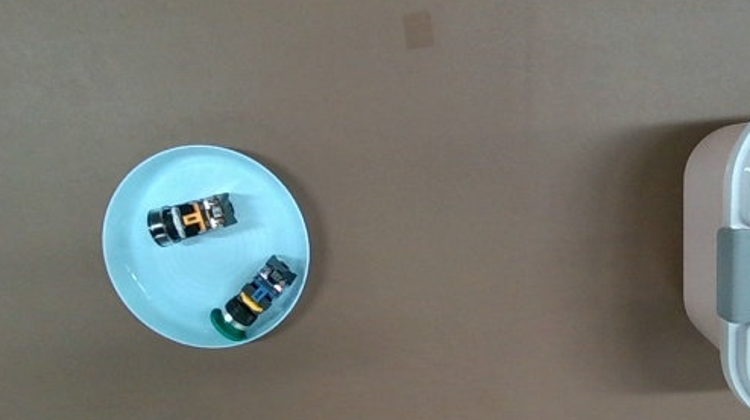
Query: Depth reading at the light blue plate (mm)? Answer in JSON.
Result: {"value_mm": 543}
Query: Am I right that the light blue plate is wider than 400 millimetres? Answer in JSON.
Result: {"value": false}
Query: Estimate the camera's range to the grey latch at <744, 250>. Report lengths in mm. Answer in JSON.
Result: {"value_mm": 386}
